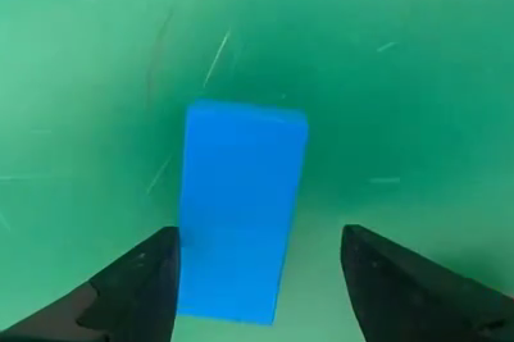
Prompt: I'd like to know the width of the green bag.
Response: I don't see the green bag anywhere in the frame.

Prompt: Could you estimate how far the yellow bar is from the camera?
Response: I can't find the yellow bar in this picture.

